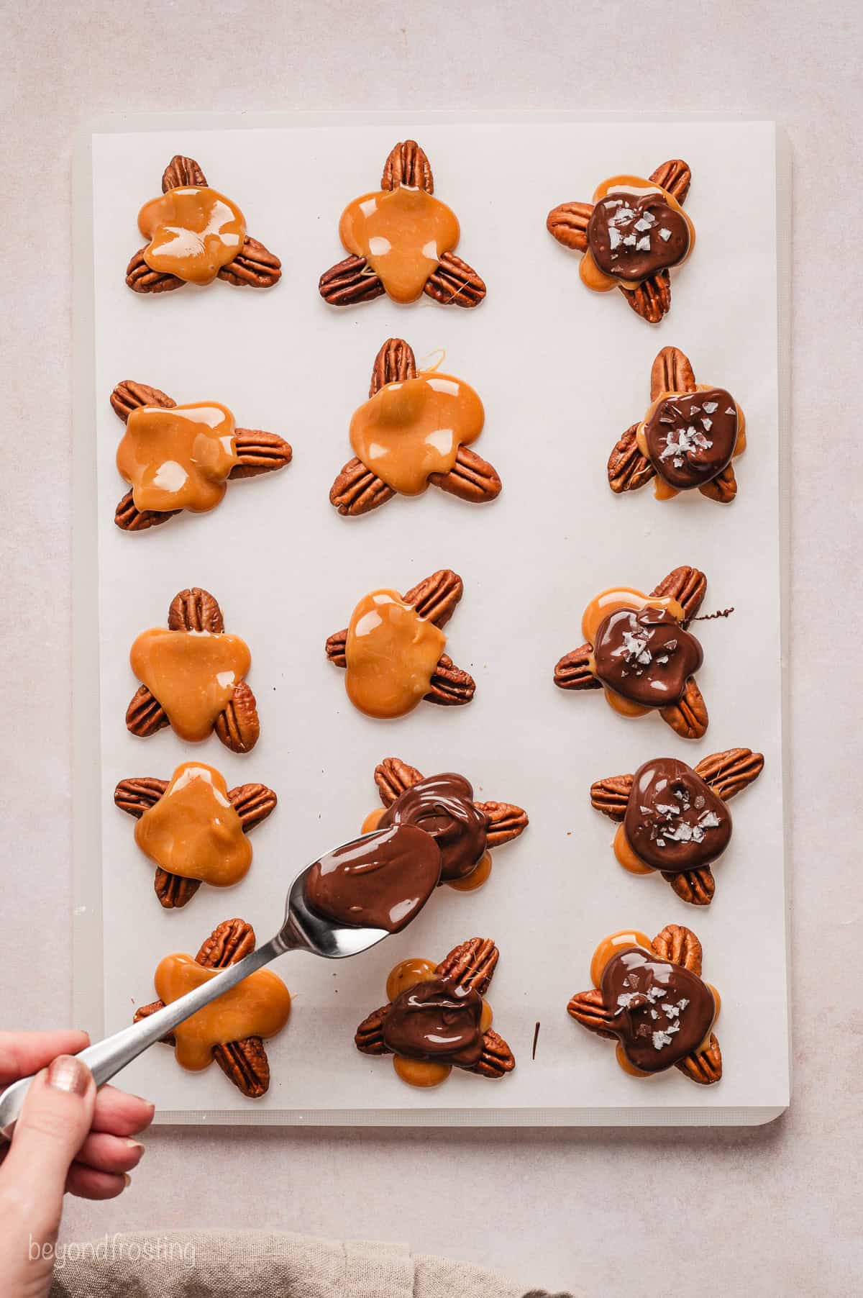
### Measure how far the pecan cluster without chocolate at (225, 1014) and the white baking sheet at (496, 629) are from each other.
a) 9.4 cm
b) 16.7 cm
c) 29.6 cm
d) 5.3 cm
b) 16.7 cm

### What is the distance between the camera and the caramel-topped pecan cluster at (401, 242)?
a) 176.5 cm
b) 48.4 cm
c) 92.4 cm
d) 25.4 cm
b) 48.4 cm

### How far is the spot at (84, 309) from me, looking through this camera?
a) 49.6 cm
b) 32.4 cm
a) 49.6 cm

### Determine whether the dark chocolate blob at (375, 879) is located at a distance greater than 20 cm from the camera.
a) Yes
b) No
a) Yes

